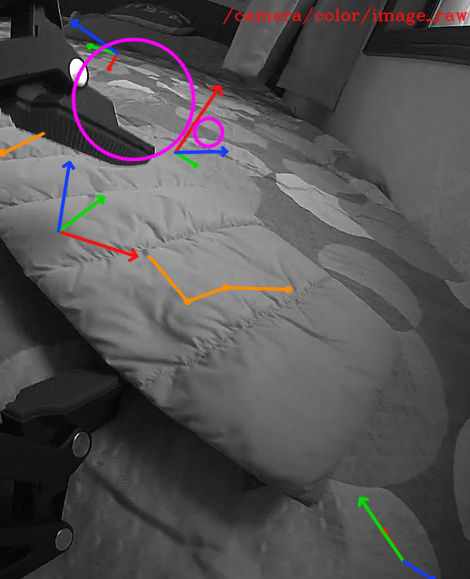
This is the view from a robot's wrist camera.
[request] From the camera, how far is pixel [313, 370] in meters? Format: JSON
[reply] {"answer_m": 0.109}
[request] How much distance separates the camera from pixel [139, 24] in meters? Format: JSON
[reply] {"answer_m": 1.137}
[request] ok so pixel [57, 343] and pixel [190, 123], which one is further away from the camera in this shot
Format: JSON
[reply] {"answer": "pixel [190, 123]"}
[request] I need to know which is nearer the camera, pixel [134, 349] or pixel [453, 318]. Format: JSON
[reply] {"answer": "pixel [134, 349]"}
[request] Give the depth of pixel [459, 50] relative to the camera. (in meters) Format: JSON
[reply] {"answer_m": 0.353}
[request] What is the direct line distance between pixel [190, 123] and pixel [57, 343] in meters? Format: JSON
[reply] {"answer_m": 0.349}
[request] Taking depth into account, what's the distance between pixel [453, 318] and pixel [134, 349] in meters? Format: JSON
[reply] {"answer_m": 0.239}
